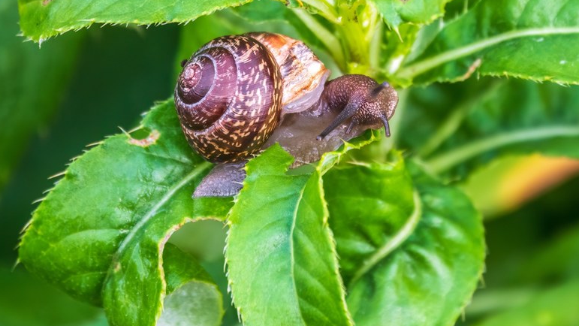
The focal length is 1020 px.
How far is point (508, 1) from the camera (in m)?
0.15
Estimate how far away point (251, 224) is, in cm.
13.4
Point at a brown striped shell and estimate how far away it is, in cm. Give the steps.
Pixel: (243, 92)
Endpoints: (183, 131), (308, 49)
Size in pixels = √((308 − 183)² + (131 − 49)²) = 149 px
True size ≈ 2.1 cm
Depth = focal length × true size / size in pixels = 1020 × 2.1 / 149 = 14.4 cm
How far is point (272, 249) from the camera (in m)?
0.13
